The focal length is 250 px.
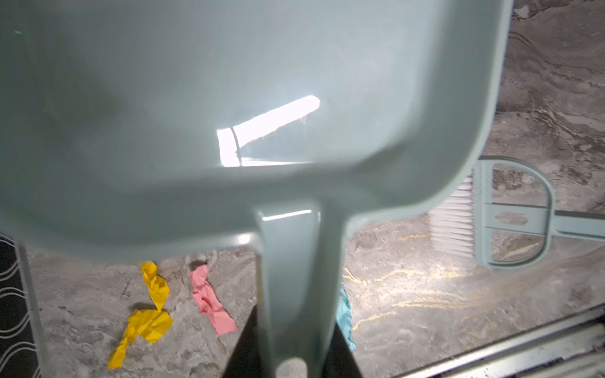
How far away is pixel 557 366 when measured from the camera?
351mm

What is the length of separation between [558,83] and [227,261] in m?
0.537

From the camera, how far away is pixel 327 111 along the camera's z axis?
0.205 ft

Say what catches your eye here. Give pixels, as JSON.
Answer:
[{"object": "dustpan", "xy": [215, 68]}]

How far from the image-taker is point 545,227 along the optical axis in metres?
0.200

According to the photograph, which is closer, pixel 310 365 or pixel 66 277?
pixel 310 365

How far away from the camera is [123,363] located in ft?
1.156

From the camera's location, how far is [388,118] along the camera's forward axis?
65 millimetres

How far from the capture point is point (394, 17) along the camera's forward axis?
6.0 cm

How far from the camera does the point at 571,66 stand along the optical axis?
1.200 ft

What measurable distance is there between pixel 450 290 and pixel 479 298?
0.132 ft

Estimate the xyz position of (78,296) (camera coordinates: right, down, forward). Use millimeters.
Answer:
(-329, 148, 355)

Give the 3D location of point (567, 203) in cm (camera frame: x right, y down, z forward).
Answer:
(37.0, 1.8, 35.9)

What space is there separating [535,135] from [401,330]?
0.322 meters

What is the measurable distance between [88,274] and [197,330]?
0.180m

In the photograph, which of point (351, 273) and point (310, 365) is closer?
point (310, 365)

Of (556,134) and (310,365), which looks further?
(556,134)

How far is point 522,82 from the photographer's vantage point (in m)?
0.365
